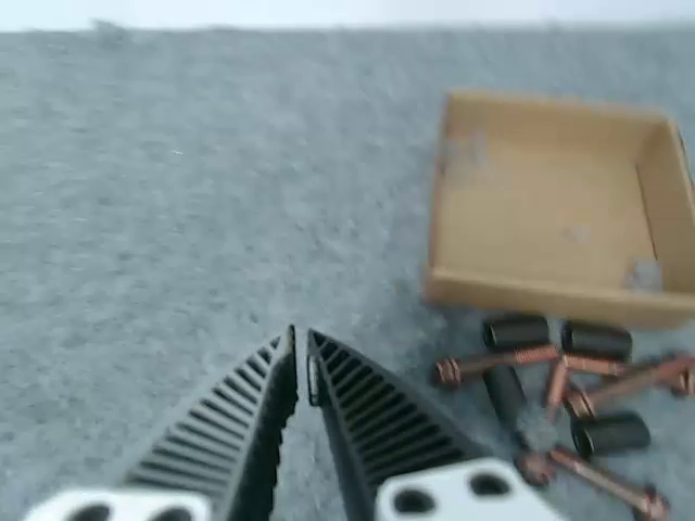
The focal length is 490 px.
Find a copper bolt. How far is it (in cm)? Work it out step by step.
Location: (452, 371)
Opposite edges: (434, 374), (556, 358)
Size in pixels = √((556 - 434)² + (374 - 358)²) = 123 px
Physical size ≈ 7.0 cm
Distance from the camera = focal length × physical size / size in pixels = 490 × 7.0 / 123 = 27.9 cm
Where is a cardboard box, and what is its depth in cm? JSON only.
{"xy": [558, 194], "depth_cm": 33.7}
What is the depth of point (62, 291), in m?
0.316
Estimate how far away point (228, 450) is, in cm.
8.5
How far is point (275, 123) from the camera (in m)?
0.383
